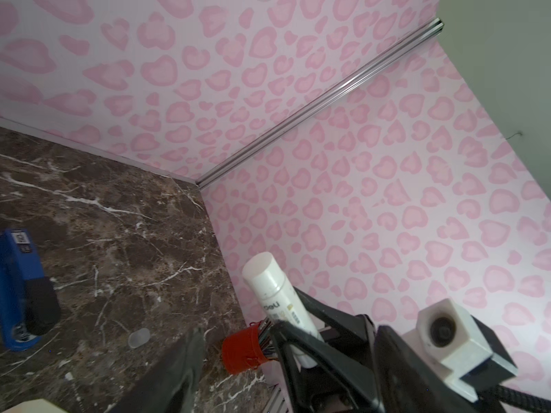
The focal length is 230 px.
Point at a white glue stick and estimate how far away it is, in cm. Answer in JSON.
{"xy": [276, 293], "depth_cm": 15.1}
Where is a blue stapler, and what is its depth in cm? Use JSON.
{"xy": [20, 289], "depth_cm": 30.0}
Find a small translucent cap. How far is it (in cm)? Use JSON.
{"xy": [139, 337], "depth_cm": 42.6}
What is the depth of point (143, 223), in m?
0.569
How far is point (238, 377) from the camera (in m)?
0.622
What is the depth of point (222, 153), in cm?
83.0
